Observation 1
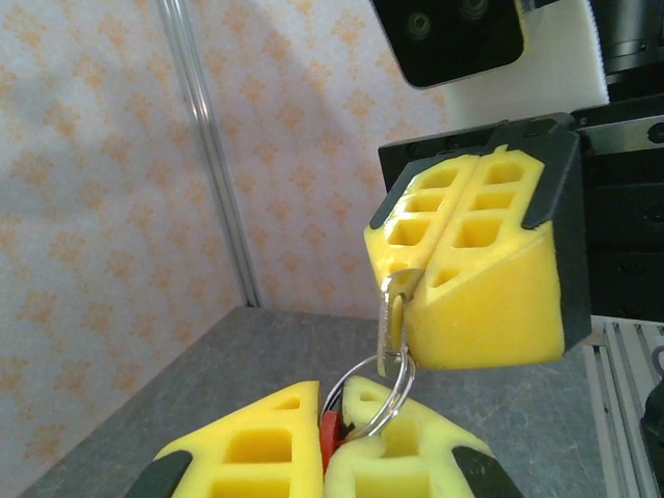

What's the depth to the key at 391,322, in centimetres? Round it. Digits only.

9

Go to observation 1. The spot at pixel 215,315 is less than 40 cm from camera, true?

no

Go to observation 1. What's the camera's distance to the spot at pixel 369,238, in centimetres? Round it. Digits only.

12

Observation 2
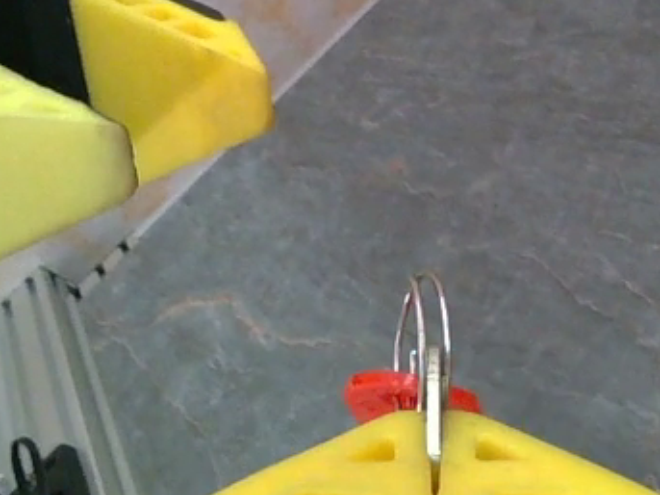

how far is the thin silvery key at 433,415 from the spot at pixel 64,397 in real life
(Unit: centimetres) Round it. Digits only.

59

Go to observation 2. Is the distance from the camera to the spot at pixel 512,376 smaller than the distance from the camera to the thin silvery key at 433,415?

no

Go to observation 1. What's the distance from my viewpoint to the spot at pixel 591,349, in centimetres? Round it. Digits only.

63

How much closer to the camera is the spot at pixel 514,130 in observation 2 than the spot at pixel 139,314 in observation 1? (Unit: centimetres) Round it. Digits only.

26

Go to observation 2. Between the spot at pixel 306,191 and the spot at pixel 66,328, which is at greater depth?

spot at pixel 66,328

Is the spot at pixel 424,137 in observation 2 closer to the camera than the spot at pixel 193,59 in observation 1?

yes

